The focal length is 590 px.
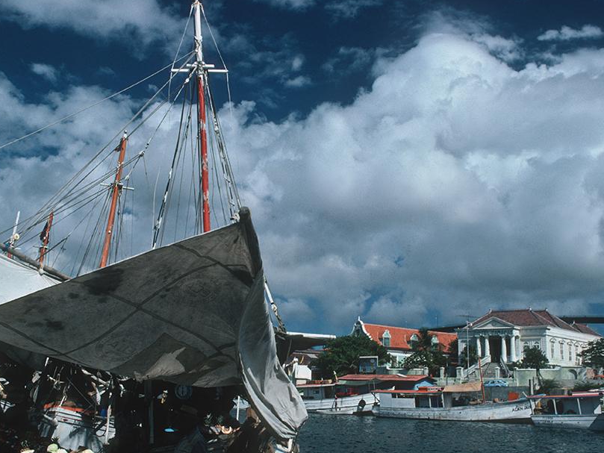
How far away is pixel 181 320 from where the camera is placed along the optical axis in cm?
664

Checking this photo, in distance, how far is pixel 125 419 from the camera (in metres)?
11.2

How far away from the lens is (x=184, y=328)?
675 centimetres

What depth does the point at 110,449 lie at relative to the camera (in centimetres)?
1066

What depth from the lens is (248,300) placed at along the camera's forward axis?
5.86 m

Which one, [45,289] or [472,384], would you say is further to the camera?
[472,384]

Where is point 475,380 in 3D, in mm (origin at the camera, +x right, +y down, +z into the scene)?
(23025, 20519, 79379)

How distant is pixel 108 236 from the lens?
109 ft

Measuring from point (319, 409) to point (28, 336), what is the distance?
71707 millimetres

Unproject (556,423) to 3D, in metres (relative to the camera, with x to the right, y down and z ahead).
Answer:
(23.64, 18.34, 55.99)

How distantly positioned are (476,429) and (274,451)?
48.2 metres

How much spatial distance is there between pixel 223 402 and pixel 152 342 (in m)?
4.73

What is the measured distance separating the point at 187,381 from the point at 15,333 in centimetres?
231

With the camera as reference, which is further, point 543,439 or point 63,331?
point 543,439

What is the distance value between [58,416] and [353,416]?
6120cm

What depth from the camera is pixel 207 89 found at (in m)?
17.6

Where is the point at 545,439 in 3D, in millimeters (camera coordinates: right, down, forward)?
(18816, 16545, 46618)

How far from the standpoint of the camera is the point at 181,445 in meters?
9.04

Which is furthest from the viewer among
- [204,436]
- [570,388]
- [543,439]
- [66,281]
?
[570,388]

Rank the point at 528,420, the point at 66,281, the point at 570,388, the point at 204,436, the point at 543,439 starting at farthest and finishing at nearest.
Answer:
the point at 570,388 > the point at 528,420 > the point at 543,439 > the point at 204,436 > the point at 66,281

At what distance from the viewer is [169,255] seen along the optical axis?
18.9 feet

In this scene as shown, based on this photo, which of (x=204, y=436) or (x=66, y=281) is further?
(x=204, y=436)

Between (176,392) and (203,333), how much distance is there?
434 cm
